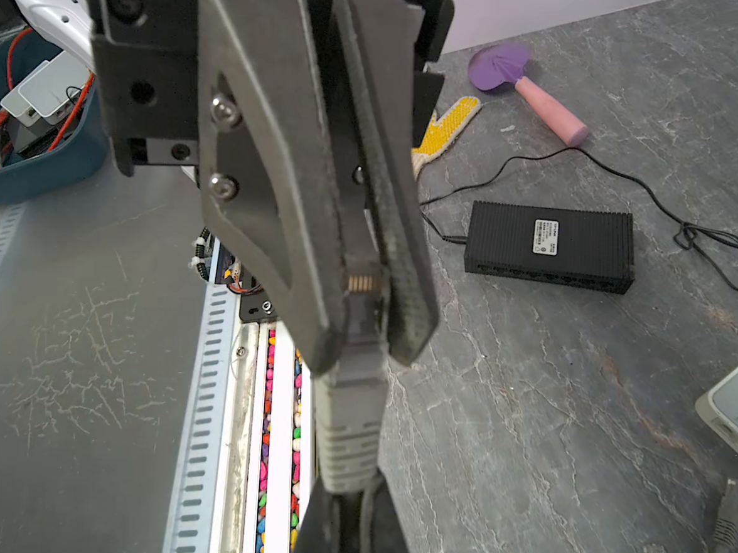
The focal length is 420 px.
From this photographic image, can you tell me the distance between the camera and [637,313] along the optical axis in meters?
0.385

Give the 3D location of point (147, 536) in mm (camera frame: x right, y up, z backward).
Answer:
(-195, -213, -370)

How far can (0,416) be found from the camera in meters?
0.453

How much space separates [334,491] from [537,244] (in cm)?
36.8

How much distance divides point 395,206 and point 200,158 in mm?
62

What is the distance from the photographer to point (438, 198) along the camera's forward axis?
0.484 metres

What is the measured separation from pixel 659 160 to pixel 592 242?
0.142 meters

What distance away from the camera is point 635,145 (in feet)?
1.534

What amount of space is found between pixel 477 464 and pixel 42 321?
52.3 cm

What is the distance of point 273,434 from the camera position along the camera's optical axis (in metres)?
0.395

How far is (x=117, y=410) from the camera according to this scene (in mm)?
431

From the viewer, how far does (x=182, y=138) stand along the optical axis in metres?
0.126

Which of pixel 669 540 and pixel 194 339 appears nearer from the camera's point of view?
pixel 669 540

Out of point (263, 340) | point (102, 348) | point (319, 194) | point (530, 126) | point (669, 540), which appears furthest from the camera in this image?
point (530, 126)

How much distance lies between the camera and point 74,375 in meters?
0.460

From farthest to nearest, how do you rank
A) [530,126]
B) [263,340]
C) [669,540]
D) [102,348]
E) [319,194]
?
[530,126] → [102,348] → [263,340] → [669,540] → [319,194]

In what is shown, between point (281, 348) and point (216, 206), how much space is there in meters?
0.335

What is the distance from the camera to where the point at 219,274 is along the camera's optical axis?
489 mm

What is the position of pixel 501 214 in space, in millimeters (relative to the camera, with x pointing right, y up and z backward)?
(131, 59, -428)

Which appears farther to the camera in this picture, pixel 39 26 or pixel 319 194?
pixel 39 26

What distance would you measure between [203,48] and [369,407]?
3.22 inches

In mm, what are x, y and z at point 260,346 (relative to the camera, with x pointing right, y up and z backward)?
(-114, -67, -438)

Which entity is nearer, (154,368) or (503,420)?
(503,420)
